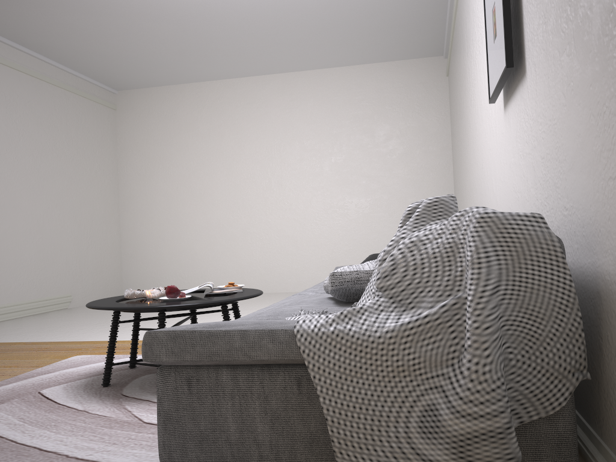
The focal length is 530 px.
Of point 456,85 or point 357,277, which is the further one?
point 456,85

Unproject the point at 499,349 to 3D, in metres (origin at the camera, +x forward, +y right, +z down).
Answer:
(1.19, 0.38, 0.26)

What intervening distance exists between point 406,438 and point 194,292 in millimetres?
2272

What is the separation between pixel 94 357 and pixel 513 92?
9.92 feet

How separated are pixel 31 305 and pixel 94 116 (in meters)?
2.95

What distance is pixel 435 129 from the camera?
742cm

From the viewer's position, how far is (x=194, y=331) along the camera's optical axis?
1386 millimetres

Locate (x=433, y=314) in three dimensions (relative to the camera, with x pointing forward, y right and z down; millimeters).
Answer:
(1259, 246, 197)

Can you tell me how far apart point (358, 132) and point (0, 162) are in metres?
4.46

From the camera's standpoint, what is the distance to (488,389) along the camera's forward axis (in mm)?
1146

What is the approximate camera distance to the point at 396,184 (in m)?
7.51

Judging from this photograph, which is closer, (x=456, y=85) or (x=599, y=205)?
(x=599, y=205)

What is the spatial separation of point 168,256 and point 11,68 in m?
3.23

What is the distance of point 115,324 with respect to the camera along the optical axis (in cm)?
279

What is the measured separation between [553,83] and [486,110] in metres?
1.71

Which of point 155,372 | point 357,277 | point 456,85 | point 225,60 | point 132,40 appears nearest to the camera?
point 357,277

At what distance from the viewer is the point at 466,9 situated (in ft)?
14.0

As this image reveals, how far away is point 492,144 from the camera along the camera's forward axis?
3085 mm

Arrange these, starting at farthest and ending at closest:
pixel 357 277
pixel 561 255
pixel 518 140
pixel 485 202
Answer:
1. pixel 485 202
2. pixel 518 140
3. pixel 357 277
4. pixel 561 255

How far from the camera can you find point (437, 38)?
6.76 m

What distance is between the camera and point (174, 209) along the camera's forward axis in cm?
812

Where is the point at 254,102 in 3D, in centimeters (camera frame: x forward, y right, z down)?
(790, -111, -191)
